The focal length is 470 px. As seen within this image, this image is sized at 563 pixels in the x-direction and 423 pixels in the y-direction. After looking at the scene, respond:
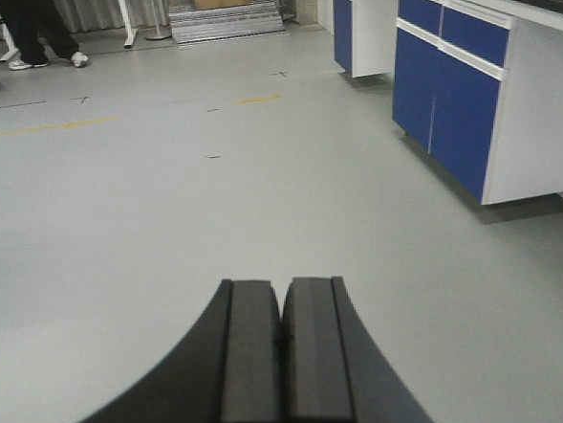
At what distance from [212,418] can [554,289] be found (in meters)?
1.49

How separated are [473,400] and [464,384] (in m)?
0.04

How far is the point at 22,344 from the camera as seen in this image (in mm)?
1311

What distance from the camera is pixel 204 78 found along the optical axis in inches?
125.13

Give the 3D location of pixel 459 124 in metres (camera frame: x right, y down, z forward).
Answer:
(0.605, -0.295, 1.606)

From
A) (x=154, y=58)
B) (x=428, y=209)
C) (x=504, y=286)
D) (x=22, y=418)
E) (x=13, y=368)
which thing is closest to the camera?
(x=22, y=418)

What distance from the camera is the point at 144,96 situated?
9.692 ft

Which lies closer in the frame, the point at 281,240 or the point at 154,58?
the point at 281,240

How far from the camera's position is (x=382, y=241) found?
1572 millimetres

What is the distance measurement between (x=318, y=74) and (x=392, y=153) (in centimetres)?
122.0

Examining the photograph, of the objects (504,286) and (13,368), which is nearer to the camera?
(13,368)

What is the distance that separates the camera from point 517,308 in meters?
1.29

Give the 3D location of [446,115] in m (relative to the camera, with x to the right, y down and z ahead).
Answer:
(0.589, -0.343, 1.679)

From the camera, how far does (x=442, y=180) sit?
1.87 meters

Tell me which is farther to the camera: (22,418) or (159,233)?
(159,233)

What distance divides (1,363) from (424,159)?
1.67m

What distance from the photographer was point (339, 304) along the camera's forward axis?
0.11m

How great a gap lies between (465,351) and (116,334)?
91.1 cm

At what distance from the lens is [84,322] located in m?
1.36

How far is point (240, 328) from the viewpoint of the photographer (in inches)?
4.00

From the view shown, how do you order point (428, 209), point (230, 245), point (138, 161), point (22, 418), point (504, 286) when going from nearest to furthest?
point (22, 418)
point (504, 286)
point (230, 245)
point (428, 209)
point (138, 161)

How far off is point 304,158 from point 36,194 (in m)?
1.15

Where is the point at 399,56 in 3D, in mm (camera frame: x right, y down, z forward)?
(499, -657, 1990)
